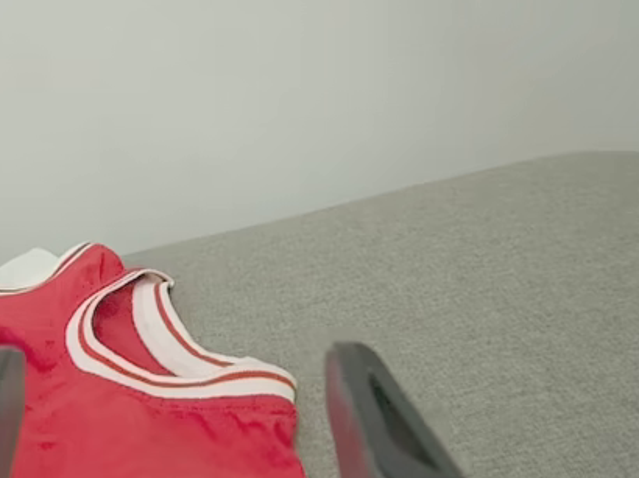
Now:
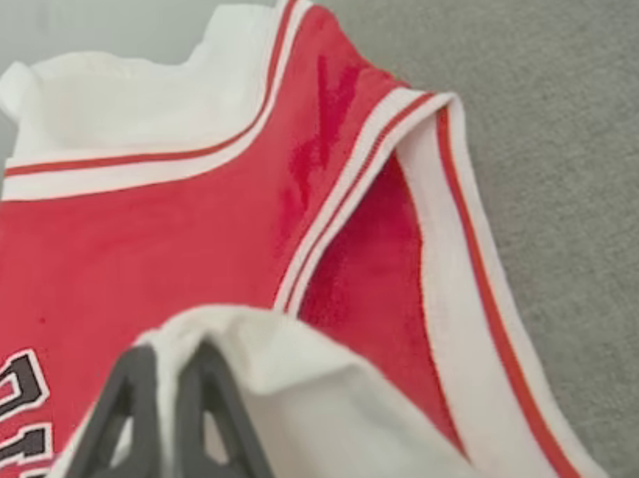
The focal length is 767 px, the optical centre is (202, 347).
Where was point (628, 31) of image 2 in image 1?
[331, 269]
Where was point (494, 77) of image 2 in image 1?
[261, 280]
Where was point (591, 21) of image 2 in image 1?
[315, 262]
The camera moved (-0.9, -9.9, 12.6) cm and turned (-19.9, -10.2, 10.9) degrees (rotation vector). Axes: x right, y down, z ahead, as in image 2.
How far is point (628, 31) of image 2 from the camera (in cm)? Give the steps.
Match in image 1: (331, 269)
Lens distortion: small
With the camera's turn undone = (331, 269) rotated by (19.9, 10.2, -10.9) degrees = (453, -76)
Shift in x = 453 − 628 = -175 px
Pixels from centre = 453 − 202 = 251 px
Depth = (focal length × move right − pixels from centre × move ahead) ÷ shift = (767 × (-0.9) − 251 × 12.6) ÷ (-175) = (-690.3 − 3162.6) ÷ (-175) = -3852.9 ÷ (-175) = 22.0 cm
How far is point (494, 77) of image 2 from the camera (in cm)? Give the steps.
Match in image 1: (261, 280)
Lens distortion: small
With the camera's turn undone = (261, 280) rotated by (19.9, 10.2, -10.9) degrees = (372, -41)
Shift in x = 372 − 494 = -122 px
Pixels from centre = 372 − 202 = 170 px
Depth = (focal length × move right − pixels from centre × move ahead) ÷ shift = (767 × (-0.9) − 170 × 12.6) ÷ (-122) = (-690.3 − 2142) ÷ (-122) = -2832.3 ÷ (-122) = 23.2 cm
